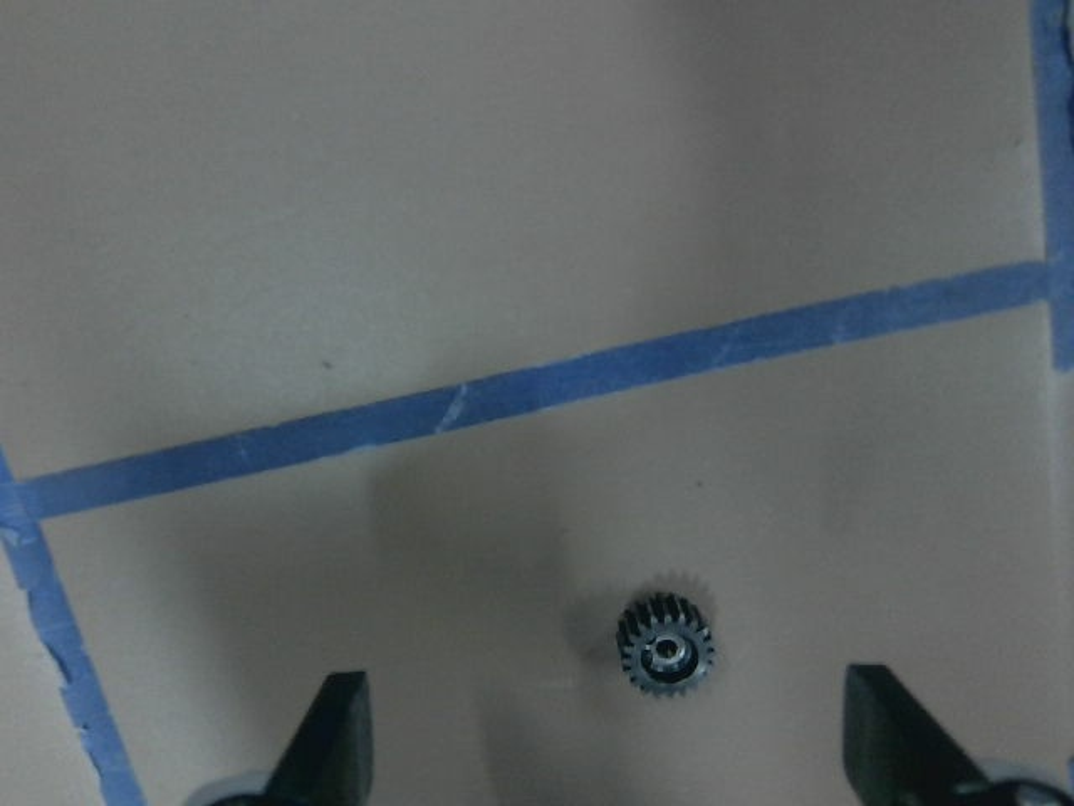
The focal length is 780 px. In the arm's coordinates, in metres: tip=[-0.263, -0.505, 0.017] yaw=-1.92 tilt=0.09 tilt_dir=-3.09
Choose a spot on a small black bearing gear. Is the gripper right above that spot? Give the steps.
Small black bearing gear: pixel (665, 637)
Where the gripper would land: (590, 623)
Error right in the image ≈ 0.017 m
Error up in the image ≈ -0.001 m
Image right, in the arm's axes = (cos(yaw), sin(yaw)) = (cos(-1.92), sin(-1.92)) = (-0.342, -0.940)
Image up, in the arm's axes = (-sin(yaw), cos(yaw)) = (0.940, -0.342)
Move = error right × image right + error up × image up = 0.017 × (-0.342, -0.940) + (-0.001) × (0.940, -0.342) = (-0.007, -0.016) m
Goal = tip + move = (-0.263, -0.505) + (-0.007, -0.016) = (-0.270, -0.521) m
Distance to move = √((-0.007)² + (-0.016)²) = 0.017 m
Lined up (within 0.02 m)? 0.017 < 0.02, so yes
